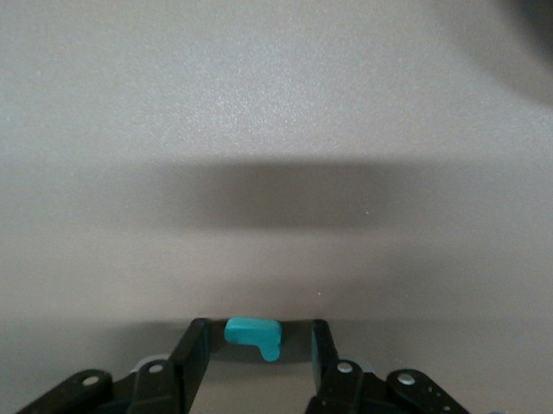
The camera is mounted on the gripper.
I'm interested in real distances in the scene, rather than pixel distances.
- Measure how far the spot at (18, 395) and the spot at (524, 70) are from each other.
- 26.9 cm
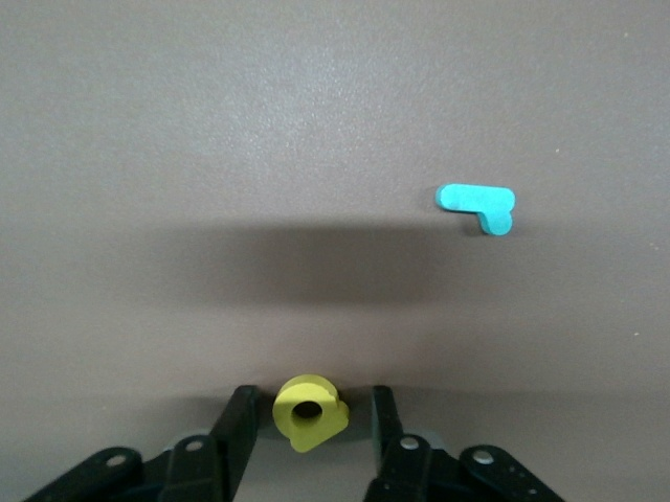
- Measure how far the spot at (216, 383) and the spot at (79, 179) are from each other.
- 8.8 cm
